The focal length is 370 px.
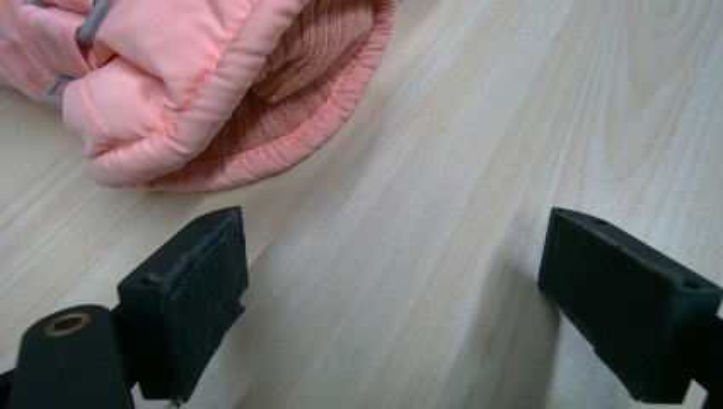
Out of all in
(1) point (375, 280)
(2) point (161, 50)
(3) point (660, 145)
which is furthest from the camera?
(3) point (660, 145)

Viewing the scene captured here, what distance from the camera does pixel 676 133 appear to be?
0.417 ft

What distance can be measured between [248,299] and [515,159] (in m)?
0.094

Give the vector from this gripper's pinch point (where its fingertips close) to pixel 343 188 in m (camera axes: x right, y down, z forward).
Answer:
(-0.015, -0.013, 0.003)

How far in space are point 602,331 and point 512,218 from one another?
0.146ft

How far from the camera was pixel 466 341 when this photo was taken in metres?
0.095

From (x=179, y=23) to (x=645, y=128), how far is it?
0.485 ft

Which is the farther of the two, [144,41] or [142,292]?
[144,41]

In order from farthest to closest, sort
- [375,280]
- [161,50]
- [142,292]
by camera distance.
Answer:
[375,280] > [161,50] > [142,292]

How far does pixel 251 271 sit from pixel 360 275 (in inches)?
1.20

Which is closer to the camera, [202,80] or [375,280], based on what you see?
[202,80]

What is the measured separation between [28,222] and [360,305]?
0.102 m

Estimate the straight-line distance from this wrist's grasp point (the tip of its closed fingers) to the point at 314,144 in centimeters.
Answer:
3.8

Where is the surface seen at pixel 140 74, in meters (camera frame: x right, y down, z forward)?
(-0.050, -0.030, 0.084)

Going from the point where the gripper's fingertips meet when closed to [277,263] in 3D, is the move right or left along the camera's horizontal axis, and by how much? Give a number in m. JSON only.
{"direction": "left", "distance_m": 0.033}

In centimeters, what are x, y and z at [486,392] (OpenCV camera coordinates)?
(3.0, 4.6, 9.0)

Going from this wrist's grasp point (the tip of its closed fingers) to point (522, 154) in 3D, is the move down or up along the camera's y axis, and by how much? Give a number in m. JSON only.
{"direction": "up", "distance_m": 0.024}

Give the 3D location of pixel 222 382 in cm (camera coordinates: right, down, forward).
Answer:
(-3.4, 4.4, 9.0)

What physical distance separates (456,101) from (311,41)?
0.196 feet

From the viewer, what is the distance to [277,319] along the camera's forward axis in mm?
97

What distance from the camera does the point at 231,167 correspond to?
0.370 ft

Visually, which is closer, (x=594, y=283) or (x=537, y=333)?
(x=594, y=283)

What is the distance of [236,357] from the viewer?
0.305ft

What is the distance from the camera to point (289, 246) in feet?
0.352

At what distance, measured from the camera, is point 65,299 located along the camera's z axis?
0.325 feet

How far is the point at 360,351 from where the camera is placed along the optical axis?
0.094m

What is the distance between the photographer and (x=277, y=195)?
115mm
